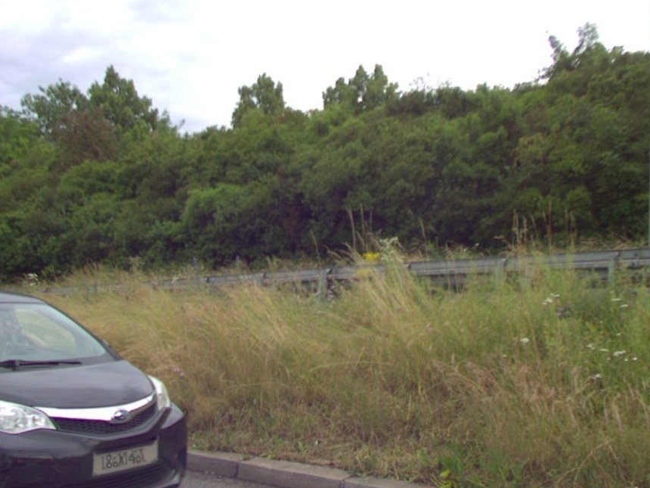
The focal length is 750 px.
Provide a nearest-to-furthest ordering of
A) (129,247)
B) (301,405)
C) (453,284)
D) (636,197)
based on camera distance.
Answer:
(301,405) < (453,284) < (636,197) < (129,247)

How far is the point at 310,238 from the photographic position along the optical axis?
90.8 feet

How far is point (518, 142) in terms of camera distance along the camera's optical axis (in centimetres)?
2301

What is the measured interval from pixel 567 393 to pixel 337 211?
21.5 metres

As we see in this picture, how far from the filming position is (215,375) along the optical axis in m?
7.89

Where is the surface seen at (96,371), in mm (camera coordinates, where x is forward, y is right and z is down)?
(5395, -1689, 909)

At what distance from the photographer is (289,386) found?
23.5ft

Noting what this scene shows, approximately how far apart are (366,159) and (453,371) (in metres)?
20.7

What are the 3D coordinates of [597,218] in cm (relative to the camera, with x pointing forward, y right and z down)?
(2326, 797, -71)

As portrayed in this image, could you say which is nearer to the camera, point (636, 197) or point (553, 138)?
point (636, 197)

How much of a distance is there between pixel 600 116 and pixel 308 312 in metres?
16.3

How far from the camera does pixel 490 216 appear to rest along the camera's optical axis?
24826 millimetres

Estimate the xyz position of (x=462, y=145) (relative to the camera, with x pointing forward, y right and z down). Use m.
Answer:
(26.53, 4.61, -3.23)

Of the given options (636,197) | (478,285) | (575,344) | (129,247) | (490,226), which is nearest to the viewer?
(575,344)

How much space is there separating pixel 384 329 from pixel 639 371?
2.36 metres

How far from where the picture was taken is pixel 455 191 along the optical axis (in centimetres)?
2475

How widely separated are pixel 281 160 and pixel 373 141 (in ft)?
14.7

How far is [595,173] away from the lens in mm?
22502

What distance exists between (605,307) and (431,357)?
1.92m

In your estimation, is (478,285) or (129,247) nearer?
(478,285)

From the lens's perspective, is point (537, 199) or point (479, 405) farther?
point (537, 199)

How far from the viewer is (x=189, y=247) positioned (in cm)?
3144

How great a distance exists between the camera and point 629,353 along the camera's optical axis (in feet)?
19.7
